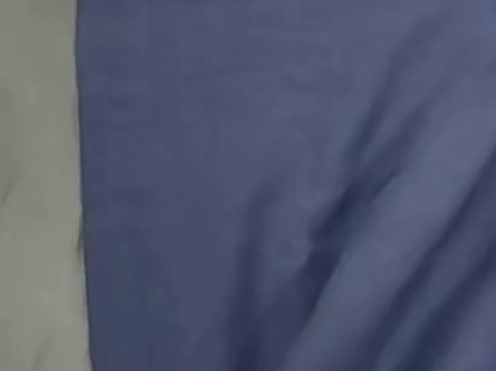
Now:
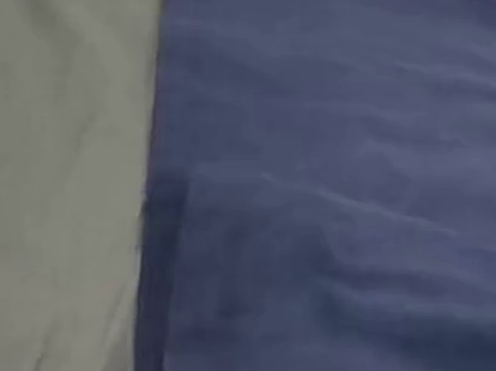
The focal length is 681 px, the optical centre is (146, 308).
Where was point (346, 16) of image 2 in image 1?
[295, 21]
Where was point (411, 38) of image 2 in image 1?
[368, 34]
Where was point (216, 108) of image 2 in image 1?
[146, 145]
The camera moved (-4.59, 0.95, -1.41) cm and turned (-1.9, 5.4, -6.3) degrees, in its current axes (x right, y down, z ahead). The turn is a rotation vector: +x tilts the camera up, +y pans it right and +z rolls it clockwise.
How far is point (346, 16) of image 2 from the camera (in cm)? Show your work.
Match in image 1: (295, 21)
Lens distortion: too large to triangulate
Depth by eye ~ 33.2 cm
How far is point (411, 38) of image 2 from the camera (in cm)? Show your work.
Match in image 1: (368, 34)
Lens distortion: too large to triangulate
Depth by eye ~ 33.1 cm
